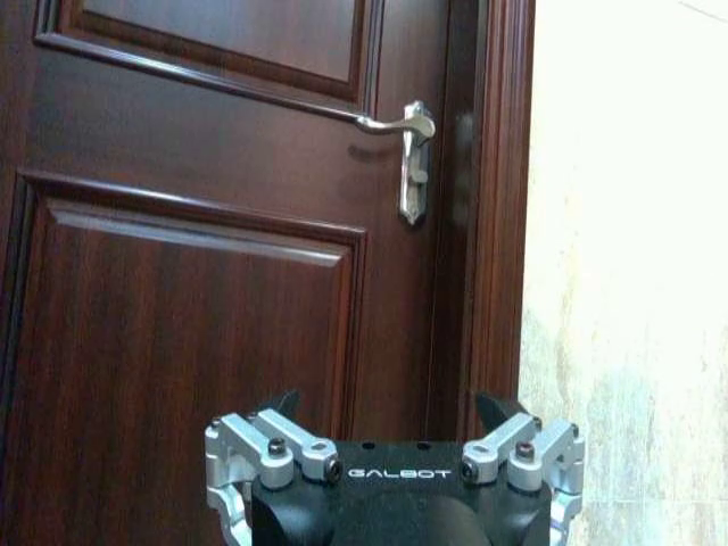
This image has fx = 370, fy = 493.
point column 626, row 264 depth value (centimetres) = 53.8
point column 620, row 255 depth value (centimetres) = 53.7
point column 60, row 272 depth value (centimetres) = 46.3
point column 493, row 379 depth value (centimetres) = 46.3
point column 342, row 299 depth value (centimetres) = 54.5
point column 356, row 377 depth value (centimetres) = 54.3
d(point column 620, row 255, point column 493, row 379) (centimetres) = 25.4
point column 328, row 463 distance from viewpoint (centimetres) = 13.4
